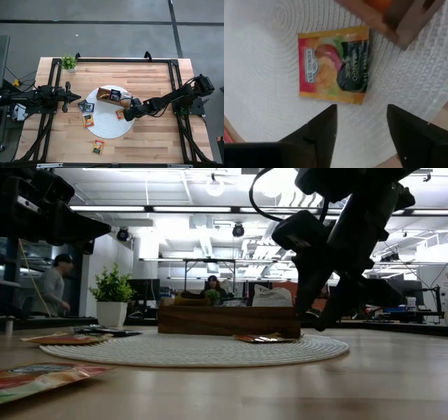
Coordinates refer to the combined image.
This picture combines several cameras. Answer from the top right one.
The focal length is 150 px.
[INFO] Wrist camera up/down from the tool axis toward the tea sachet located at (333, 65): Up.
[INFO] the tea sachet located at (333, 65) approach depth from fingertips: 4.0 centimetres.
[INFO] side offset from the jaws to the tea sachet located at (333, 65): Left by 2.6 centimetres.
